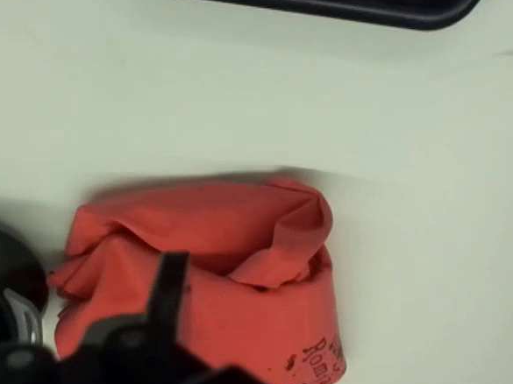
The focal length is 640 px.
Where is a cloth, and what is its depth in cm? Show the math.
Position in the image: (259, 323)
Opposite edges: (66, 306), (333, 284)
Apparent size = sqrt((333 - 66)^2 + (306 - 284)^2) = 268 px
Actual size ≈ 21.2 cm
Distance from the camera = focal length * actual size / apparent size = 640 * 21.2 / 268 = 50.6 cm
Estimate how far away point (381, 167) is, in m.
0.490
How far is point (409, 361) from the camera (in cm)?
55.1
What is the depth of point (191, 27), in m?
0.463
